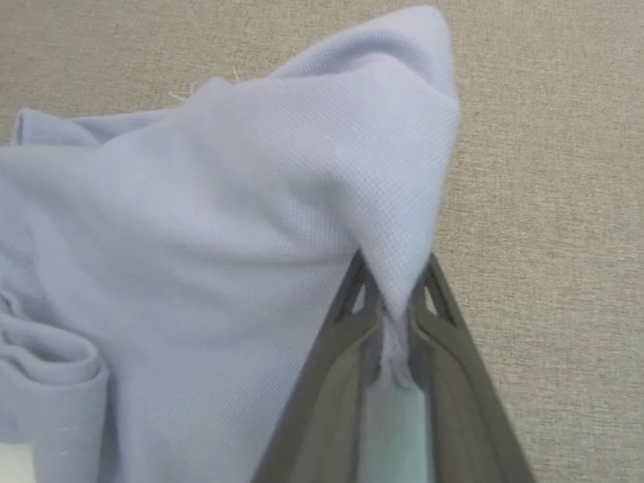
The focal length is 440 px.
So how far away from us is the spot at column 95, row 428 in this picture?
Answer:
It's roughly 0.172m from the lens.
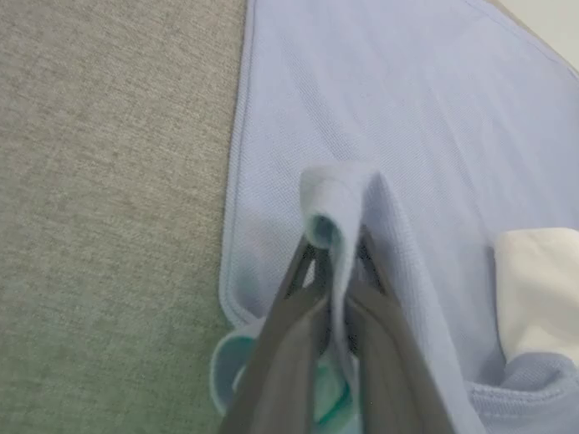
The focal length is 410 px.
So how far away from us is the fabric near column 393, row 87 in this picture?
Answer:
It's roughly 0.199m from the lens.
